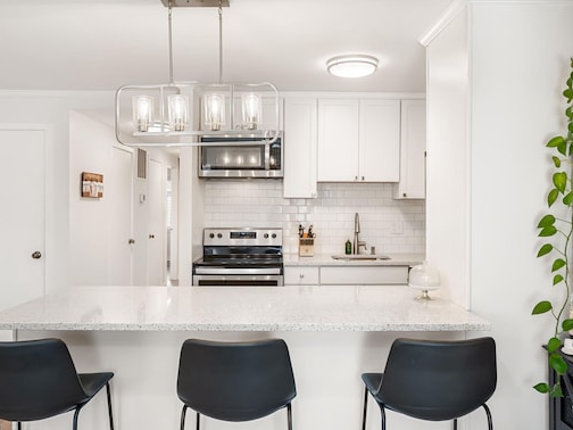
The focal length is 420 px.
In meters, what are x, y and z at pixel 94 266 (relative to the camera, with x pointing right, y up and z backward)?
(-1.86, -0.50, -4.12)

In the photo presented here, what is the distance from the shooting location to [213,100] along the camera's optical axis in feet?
6.84

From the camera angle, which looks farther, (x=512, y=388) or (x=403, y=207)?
(x=403, y=207)

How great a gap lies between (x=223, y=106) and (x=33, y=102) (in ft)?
8.74

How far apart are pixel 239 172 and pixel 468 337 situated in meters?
2.48

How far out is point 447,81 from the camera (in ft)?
7.36

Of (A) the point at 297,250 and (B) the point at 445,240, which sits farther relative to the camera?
(A) the point at 297,250

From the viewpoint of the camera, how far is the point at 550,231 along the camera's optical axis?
192 centimetres

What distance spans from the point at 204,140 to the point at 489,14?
2523 millimetres

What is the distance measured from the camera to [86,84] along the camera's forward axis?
3582mm

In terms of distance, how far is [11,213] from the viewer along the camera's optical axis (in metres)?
3.83

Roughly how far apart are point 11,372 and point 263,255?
106 inches

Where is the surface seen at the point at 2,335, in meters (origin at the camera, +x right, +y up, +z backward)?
(-2.55, -1.08, -3.81)

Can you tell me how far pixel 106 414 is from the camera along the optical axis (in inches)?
80.9

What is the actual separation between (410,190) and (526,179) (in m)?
1.92

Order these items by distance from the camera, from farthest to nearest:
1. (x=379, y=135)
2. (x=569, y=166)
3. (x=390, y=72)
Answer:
1. (x=379, y=135)
2. (x=390, y=72)
3. (x=569, y=166)

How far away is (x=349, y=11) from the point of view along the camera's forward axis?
2211mm

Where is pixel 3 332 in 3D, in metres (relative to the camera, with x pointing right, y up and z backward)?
(-2.55, -1.06, -3.83)

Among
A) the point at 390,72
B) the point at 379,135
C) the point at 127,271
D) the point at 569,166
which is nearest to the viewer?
the point at 569,166

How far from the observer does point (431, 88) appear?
246 cm

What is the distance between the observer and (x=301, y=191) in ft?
12.9

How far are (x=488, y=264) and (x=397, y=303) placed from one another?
1.53 ft

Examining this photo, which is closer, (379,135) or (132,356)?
(132,356)
